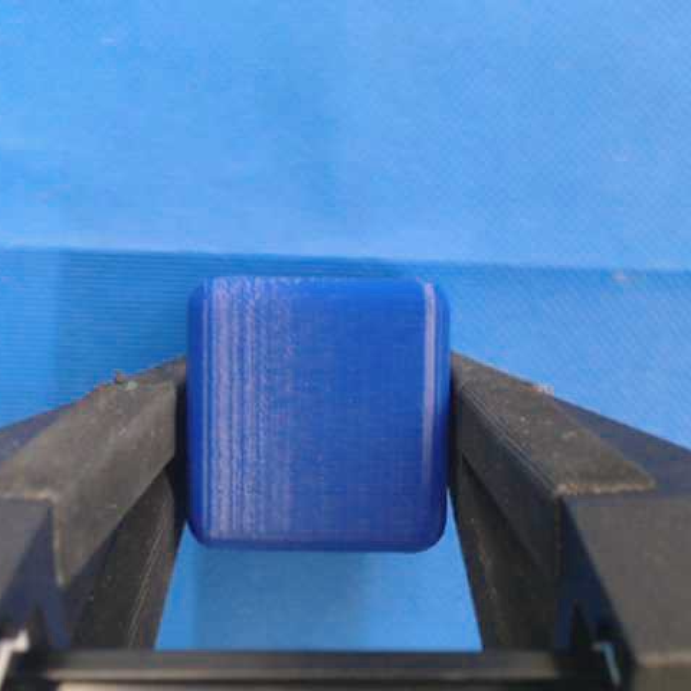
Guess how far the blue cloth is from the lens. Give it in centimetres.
16.7 cm
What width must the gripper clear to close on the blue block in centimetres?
3.7 cm
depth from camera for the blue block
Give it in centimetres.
12.9 cm
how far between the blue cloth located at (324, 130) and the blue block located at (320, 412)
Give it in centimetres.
6.1 cm
